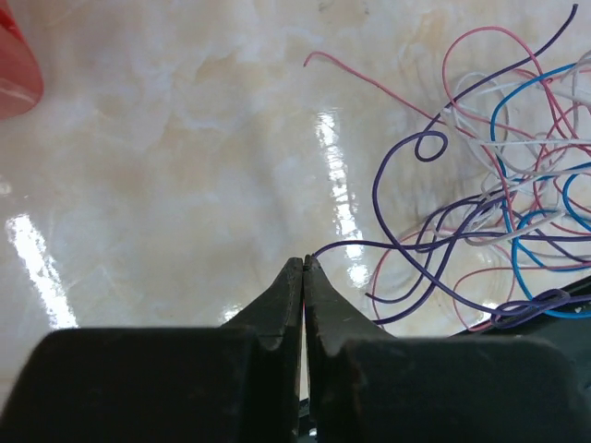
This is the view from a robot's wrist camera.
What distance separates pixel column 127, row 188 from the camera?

0.159 m

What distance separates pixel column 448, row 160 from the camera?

0.204 m

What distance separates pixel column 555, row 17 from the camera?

0.211 m

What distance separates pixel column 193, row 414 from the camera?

0.030 m

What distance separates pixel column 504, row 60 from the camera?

0.205 m

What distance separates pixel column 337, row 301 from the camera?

0.098 m

